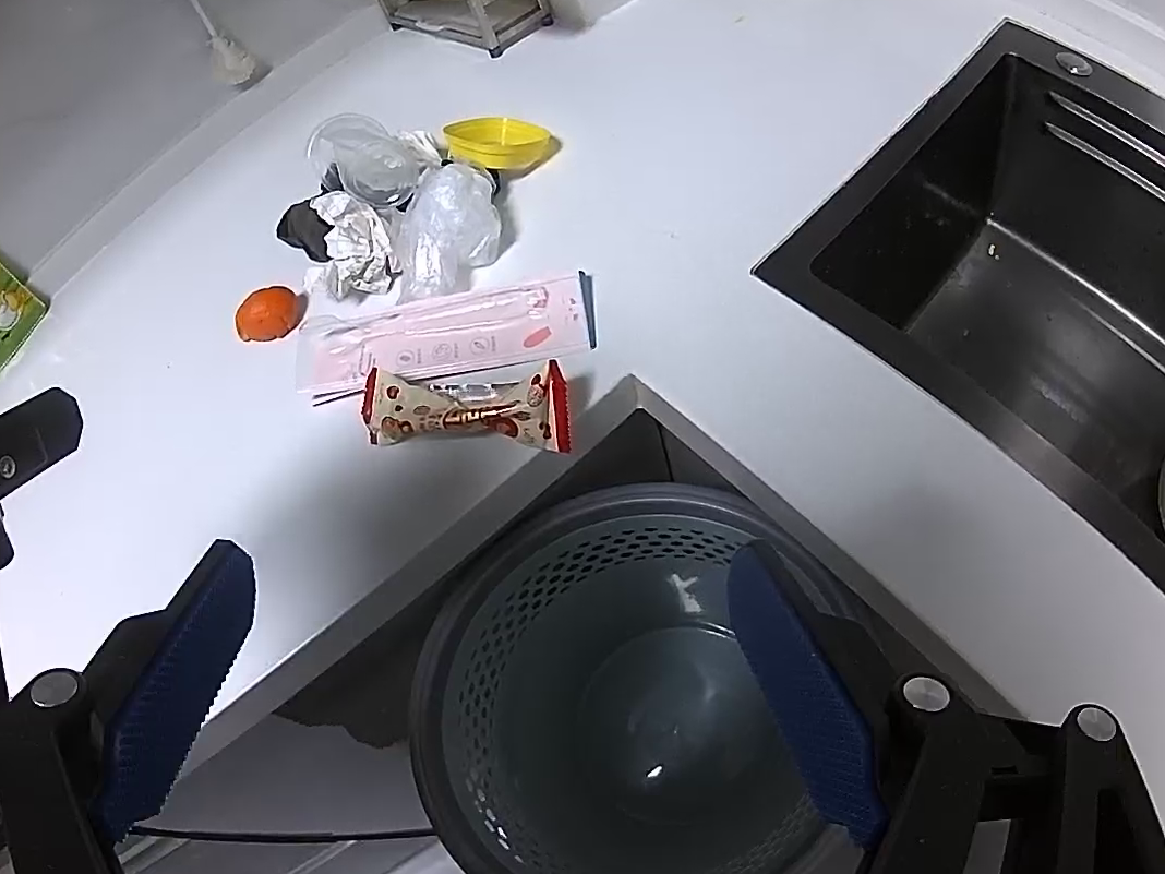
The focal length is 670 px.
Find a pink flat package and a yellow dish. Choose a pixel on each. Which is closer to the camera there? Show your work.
Pink flat package: at (449, 330), depth: about 41.6 cm
Yellow dish: at (497, 144), depth: about 49.1 cm
Compare the depths: 41.6 < 49.1
Answer: pink flat package
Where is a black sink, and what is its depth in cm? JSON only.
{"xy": [1034, 253], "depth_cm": 50.0}
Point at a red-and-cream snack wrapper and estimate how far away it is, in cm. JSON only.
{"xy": [467, 411], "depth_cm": 34.2}
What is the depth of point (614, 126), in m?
0.482
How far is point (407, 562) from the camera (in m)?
0.338
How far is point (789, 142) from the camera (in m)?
0.415
